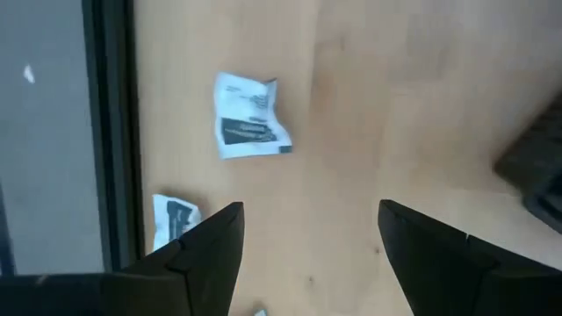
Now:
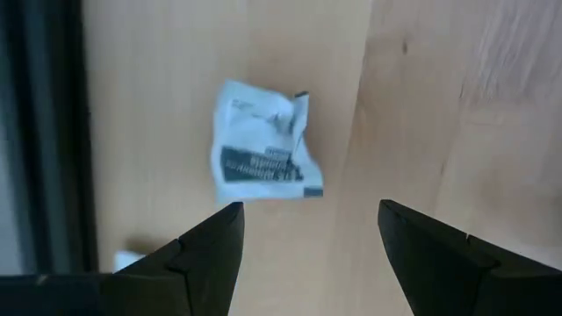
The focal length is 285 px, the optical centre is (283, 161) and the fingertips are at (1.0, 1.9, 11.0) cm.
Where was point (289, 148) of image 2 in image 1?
[265, 117]
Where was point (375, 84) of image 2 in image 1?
[324, 72]
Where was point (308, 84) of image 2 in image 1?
[275, 73]
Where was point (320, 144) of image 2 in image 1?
[287, 114]
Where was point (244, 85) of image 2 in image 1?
[233, 76]
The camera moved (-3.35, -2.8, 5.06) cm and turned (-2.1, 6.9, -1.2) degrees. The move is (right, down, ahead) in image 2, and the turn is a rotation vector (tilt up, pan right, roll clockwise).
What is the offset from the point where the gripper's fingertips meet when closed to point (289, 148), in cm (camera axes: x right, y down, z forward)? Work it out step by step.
Same point in image 1: (265, 117)
Lens distortion: small
Corrected for the turn = (265, 117) rotated by (2.1, -6.9, 1.2) degrees = (231, 105)
Shift in x = 231 - 289 = -58 px
Pixels from centre = 231 - 283 = -52 px
Depth = (focal length * move right - pixels from centre * move ahead) / shift = (285 * (-3.35) - (-52) * 5.06) / (-58) = (-954.75 - (-263.12)) / (-58) = -691.63 / (-58) = 11.9 cm
Right of the camera = (x - centre x) * depth / focal length = (289 - 283) * 11.9 / 285 = 0.3 cm
Down from the camera = (y - centre y) * depth / focal length = (148 - 161) * 11.9 / 285 = -0.5 cm
Offset = (right, down, depth) - fingertips = (0.3, -0.5, 11.9) - (1.0, 1.9, 11.0) = (-0.7, -2.4, 0.9) cm
Would the fingertips close on that exact spot? no
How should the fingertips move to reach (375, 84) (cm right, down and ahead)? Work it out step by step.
Same point in image 1: (324, 72)
Lens distortion: small
Corrected for the turn = (324, 72) rotated by (2.1, -6.9, 1.2) degrees = (292, 62)
Shift in x = 292 - 375 = -83 px
Pixels from centre = 292 - 283 = 9 px
Depth = (focal length * move right - pixels from centre * move ahead) / shift = (285 * (-3.35) - 9 * 5.06) / (-83) = (-954.75 - 45.54) / (-83) = -1000.29 / (-83) = 12.1 cm
Right of the camera = (x - centre x) * depth / focal length = (375 - 283) * 12.1 / 285 = 3.9 cm
Down from the camera = (y - centre y) * depth / focal length = (84 - 161) * 12.1 / 285 = -3.3 cm
Offset = (right, down, depth) - fingertips = (3.9, -3.3, 12.1) - (1.0, 1.9, 11.0) = (2.9, -5.2, 1.1) cm
Would the fingertips close on that exact spot? no
